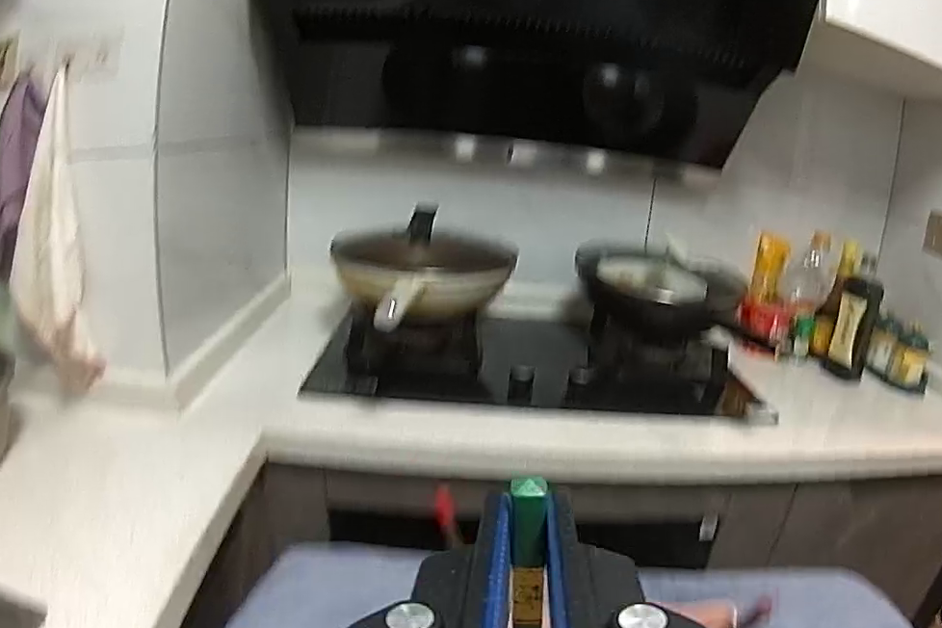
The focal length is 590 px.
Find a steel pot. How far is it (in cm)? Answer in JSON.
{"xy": [417, 274], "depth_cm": 88.6}
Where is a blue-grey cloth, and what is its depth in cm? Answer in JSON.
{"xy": [321, 590], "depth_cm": 55.4}
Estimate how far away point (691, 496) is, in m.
0.836
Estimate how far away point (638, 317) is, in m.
0.985
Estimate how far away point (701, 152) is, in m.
1.128
